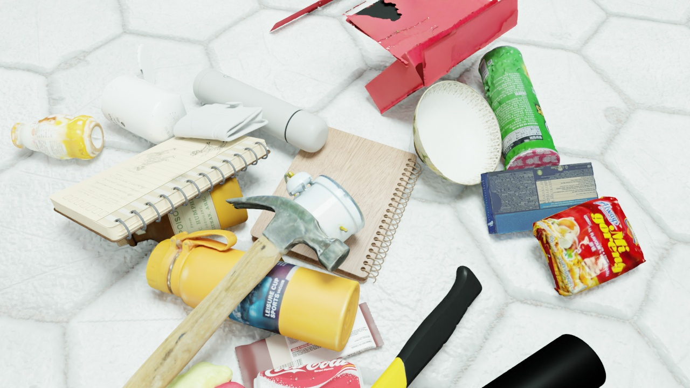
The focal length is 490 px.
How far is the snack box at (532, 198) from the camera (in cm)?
65.3
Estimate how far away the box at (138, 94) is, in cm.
73.0
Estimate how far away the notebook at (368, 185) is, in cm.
66.6
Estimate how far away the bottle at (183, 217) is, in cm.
61.2
